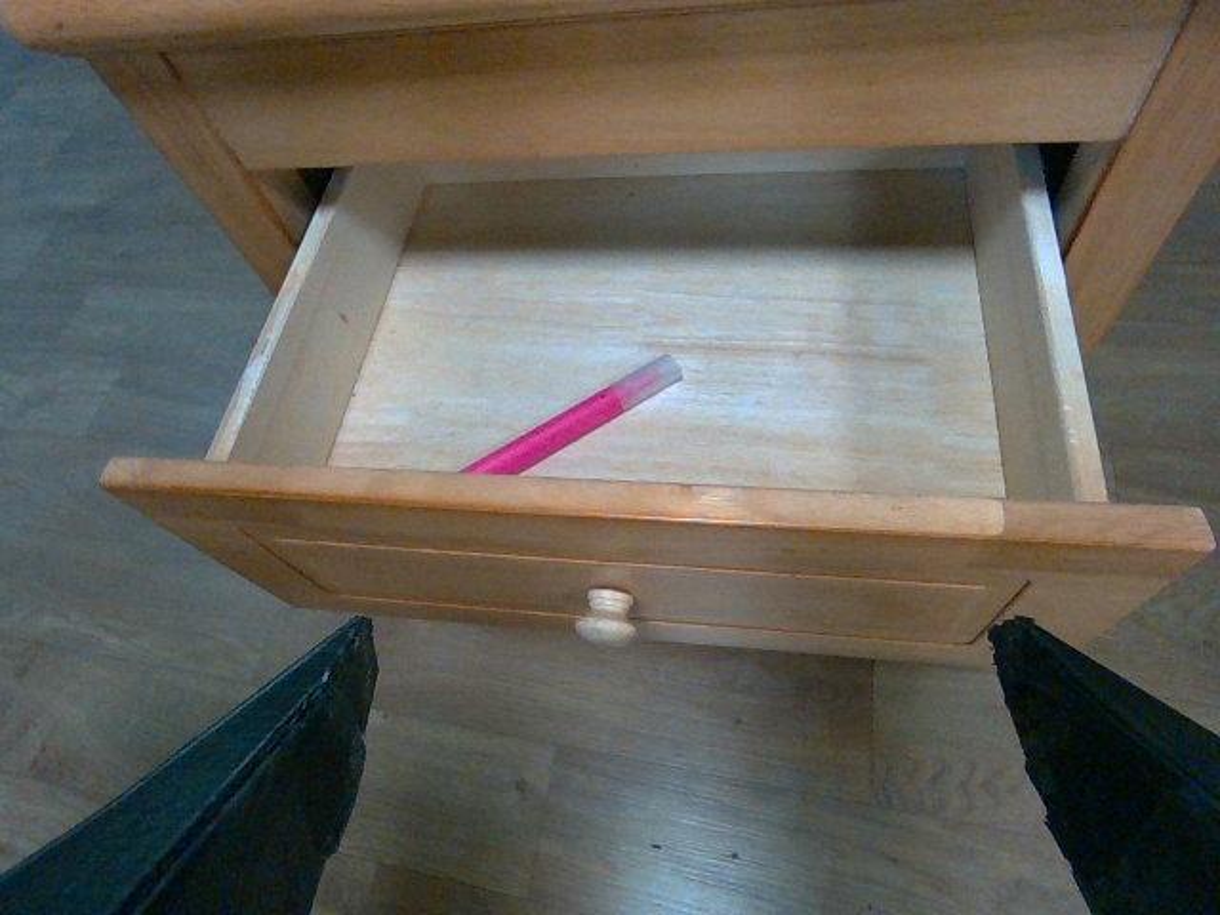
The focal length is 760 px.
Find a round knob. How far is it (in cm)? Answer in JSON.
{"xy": [605, 612], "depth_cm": 29.6}
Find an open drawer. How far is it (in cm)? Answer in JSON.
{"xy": [801, 593], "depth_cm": 27.7}
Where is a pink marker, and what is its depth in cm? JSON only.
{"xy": [567, 422], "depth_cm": 37.6}
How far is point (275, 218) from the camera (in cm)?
37.9
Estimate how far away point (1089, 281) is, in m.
0.34
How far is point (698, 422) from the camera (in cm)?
37.6
